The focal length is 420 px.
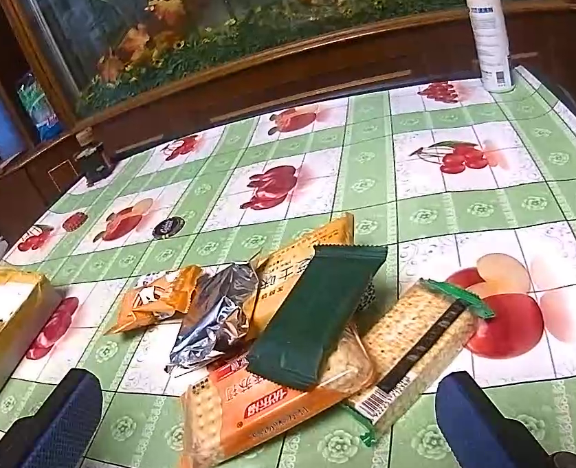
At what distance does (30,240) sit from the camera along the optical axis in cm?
59.2

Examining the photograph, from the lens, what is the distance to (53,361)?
0.335 metres

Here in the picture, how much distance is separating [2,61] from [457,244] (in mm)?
1819

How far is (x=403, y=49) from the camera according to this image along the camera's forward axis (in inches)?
45.15

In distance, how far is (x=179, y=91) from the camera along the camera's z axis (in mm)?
1321

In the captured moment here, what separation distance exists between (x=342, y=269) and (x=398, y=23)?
1105mm

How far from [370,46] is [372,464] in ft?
3.925

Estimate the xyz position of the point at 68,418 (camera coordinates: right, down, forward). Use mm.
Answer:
(-50, 42, 81)

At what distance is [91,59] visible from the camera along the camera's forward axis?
1372mm

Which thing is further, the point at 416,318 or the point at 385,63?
the point at 385,63

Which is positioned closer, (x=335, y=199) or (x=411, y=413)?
(x=411, y=413)

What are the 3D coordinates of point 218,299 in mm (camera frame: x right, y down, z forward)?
(-47, 44, 279)

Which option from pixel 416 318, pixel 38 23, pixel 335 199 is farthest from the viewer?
pixel 38 23

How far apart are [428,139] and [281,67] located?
0.908 metres

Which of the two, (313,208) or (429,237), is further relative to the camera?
(313,208)

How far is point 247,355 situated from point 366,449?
0.273ft

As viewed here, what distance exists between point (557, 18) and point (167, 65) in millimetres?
1275

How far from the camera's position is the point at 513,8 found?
0.991 m

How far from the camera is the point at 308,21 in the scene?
47.21 inches

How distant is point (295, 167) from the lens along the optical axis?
48.7 cm

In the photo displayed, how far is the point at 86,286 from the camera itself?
1.388ft

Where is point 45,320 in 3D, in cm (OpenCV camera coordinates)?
(-25.5, 9.0, 38.8)

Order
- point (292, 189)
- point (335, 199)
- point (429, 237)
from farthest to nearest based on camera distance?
point (292, 189) > point (335, 199) > point (429, 237)
